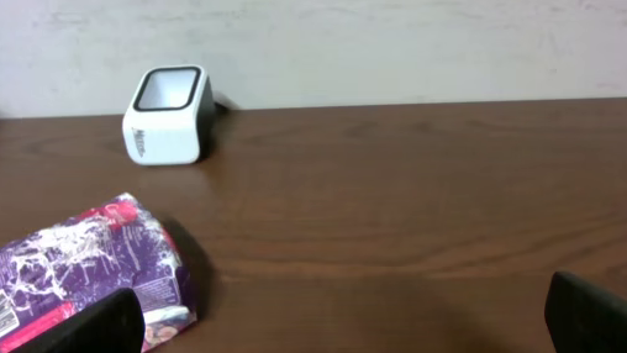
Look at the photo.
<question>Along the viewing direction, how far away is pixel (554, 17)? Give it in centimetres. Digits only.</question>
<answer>48.9</answer>
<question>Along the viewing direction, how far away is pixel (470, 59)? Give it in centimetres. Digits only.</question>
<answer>52.7</answer>
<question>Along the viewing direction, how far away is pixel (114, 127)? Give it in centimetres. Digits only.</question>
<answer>58.8</answer>
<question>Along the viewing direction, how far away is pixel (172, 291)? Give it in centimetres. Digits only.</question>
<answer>24.6</answer>
